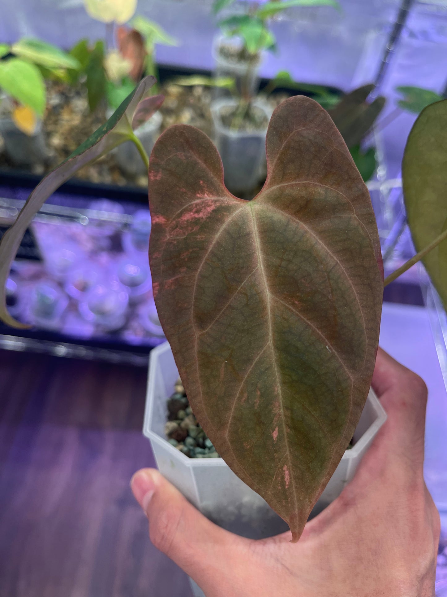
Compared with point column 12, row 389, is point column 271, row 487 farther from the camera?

No

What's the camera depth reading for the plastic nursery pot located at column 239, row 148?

46.5cm

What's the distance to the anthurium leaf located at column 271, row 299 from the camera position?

18.7cm

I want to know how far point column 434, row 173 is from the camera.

22.9cm

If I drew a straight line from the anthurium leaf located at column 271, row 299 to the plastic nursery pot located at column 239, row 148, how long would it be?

30.4cm

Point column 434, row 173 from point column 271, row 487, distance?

13.8cm

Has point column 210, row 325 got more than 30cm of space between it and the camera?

No

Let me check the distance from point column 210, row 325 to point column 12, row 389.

30.0cm

